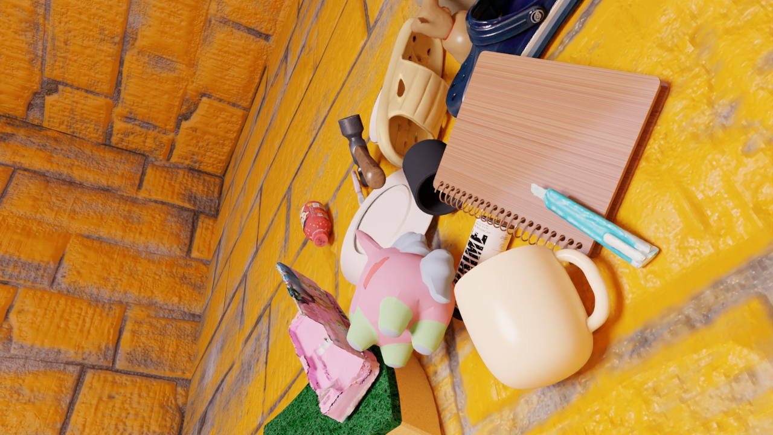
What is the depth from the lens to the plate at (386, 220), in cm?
82.9
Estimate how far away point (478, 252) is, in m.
0.586
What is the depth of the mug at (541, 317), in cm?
46.0
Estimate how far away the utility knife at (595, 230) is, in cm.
46.3
